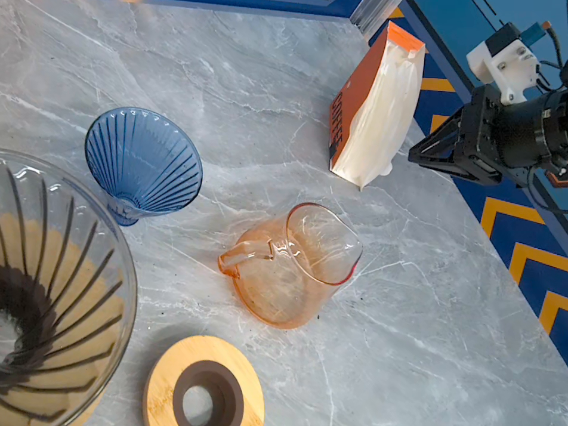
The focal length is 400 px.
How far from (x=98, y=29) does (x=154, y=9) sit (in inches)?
3.81

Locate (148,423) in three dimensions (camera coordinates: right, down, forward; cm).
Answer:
(-9.8, 14.3, 26.9)

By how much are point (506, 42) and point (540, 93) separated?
0.059 m

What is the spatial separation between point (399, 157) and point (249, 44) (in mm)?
278

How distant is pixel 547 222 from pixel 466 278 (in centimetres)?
19.1

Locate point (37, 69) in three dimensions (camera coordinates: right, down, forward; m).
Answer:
(-0.250, -0.136, 0.382)

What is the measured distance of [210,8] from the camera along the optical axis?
59.1 centimetres

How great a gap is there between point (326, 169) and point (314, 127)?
6.6 centimetres

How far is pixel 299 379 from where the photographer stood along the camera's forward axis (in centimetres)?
38.4

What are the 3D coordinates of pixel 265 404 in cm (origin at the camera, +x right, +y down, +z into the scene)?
(-1.9, 16.2, 35.2)

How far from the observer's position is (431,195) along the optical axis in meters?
0.668

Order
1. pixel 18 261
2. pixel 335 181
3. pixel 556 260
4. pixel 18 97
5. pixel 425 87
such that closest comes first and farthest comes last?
1. pixel 18 261
2. pixel 18 97
3. pixel 335 181
4. pixel 556 260
5. pixel 425 87

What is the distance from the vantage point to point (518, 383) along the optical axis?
1.856 feet

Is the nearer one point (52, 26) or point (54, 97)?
point (54, 97)

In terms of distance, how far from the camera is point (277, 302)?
36.2 centimetres

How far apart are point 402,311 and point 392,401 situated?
108 mm

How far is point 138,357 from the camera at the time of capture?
1.010 ft

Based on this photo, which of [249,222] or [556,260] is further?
[556,260]

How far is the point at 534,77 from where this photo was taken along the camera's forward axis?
1.476 ft

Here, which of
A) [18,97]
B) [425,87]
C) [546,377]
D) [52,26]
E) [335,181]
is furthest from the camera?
[425,87]

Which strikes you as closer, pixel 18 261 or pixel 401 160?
pixel 18 261

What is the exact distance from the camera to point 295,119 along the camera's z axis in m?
0.573

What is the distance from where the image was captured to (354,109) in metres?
0.544
